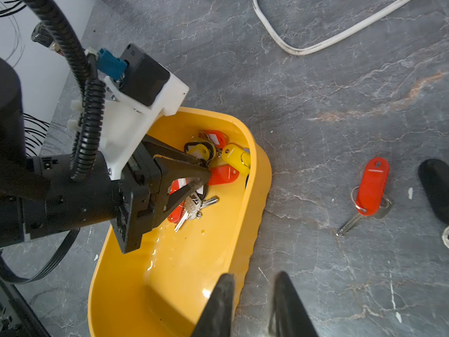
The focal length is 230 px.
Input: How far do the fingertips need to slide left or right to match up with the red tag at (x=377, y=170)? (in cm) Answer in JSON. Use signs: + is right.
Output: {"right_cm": 10.6}
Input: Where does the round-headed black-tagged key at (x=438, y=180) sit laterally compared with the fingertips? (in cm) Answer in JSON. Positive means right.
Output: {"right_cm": 14.5}
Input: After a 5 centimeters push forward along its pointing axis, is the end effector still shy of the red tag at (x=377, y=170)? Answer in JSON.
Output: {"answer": true}
